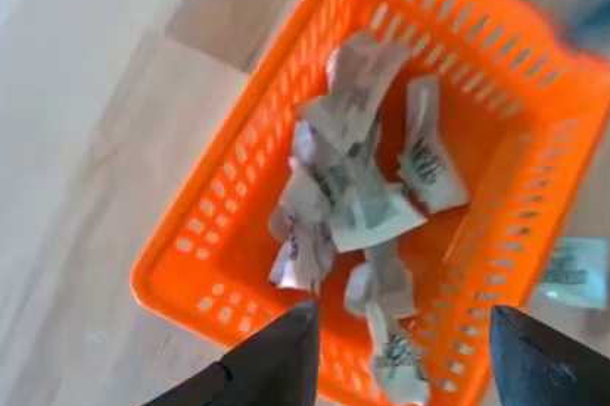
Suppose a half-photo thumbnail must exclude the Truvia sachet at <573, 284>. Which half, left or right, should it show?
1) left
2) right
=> 1
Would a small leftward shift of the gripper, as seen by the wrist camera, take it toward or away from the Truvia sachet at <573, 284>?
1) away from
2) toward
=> 1
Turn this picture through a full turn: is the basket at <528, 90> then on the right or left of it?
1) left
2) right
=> 2
